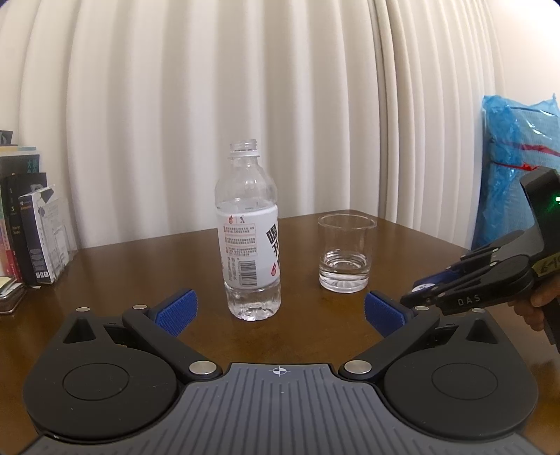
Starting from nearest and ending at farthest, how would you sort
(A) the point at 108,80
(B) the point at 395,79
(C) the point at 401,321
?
(C) the point at 401,321 < (A) the point at 108,80 < (B) the point at 395,79

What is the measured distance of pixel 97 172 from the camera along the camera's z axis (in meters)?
0.465

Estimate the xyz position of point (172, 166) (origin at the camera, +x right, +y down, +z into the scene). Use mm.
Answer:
(-253, -151, 558)

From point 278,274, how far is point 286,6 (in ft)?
2.323

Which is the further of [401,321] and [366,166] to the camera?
[366,166]

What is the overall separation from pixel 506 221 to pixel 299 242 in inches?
44.95

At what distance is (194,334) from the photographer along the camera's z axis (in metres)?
0.241

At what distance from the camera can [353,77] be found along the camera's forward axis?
67.0 cm

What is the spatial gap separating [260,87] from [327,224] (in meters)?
0.449

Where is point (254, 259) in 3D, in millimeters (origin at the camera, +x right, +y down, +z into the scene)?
(-26, 26, 238)

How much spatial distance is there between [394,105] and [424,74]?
0.882 ft

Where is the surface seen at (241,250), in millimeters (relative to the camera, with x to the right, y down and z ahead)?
(-37, 17, 234)

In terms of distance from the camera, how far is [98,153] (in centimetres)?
45.6

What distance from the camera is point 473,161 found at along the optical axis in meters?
0.973

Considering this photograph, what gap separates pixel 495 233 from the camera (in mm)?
1000

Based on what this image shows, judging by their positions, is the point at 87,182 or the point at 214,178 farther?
the point at 214,178

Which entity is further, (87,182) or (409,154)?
(409,154)

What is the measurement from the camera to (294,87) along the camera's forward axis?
600mm

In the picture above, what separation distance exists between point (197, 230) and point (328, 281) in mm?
372

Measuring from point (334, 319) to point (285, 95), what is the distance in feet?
1.858

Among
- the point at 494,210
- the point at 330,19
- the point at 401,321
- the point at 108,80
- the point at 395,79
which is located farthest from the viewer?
the point at 494,210

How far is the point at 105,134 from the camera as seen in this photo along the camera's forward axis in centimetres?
45.6

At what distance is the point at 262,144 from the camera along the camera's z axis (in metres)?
0.634
